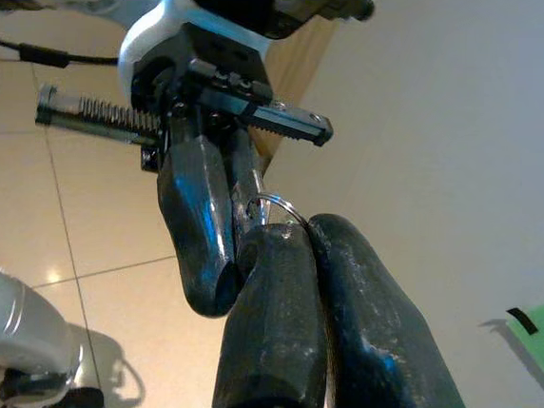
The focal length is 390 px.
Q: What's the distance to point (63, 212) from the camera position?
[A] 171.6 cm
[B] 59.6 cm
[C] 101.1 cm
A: C
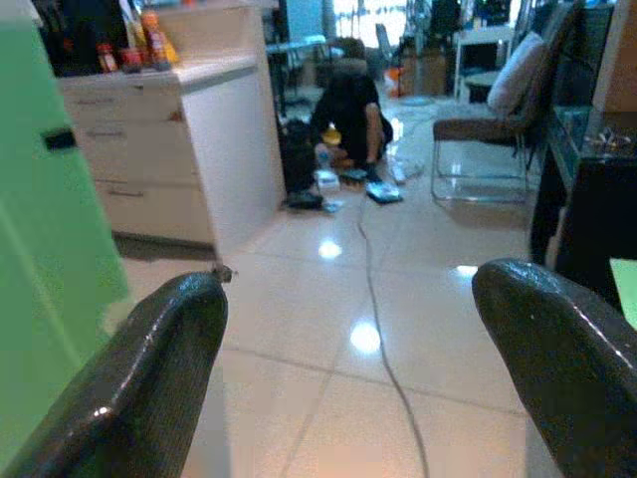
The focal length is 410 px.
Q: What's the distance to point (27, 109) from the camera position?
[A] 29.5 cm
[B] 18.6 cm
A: A
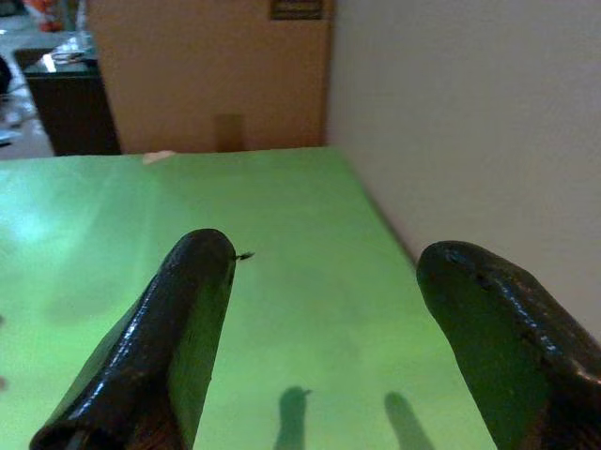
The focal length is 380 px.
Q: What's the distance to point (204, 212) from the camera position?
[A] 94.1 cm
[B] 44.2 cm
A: B
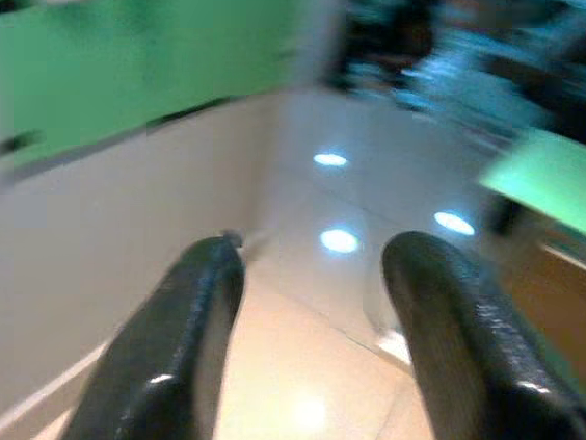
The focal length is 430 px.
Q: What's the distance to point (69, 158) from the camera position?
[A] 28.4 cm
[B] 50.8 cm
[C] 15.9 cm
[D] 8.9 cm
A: B
